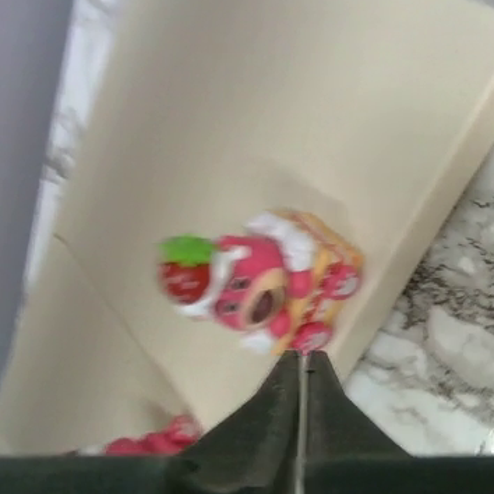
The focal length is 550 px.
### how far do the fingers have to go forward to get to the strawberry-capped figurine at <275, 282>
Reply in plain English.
About 1.9 inches.

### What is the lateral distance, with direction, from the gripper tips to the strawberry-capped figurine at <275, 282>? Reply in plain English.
Looks like 0.5 inches left.

